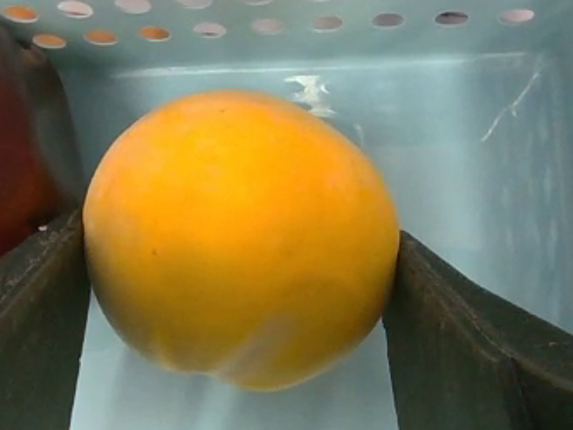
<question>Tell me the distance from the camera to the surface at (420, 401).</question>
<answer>Roughly 11.7 centimetres.</answer>
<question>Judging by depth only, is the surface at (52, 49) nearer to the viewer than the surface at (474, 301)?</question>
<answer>No.</answer>
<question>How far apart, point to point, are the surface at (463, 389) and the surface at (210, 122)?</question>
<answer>My estimate is 5.9 centimetres.</answer>
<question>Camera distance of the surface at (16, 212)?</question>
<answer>14.1 centimetres, roughly.</answer>
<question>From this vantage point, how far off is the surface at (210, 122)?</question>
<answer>Its depth is about 11.7 centimetres.</answer>
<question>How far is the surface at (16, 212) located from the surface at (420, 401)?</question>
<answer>My estimate is 8.9 centimetres.</answer>
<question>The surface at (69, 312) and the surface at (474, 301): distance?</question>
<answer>About 7.0 centimetres, straight-line.</answer>
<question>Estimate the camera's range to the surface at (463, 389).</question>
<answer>I'd estimate 9.6 centimetres.</answer>
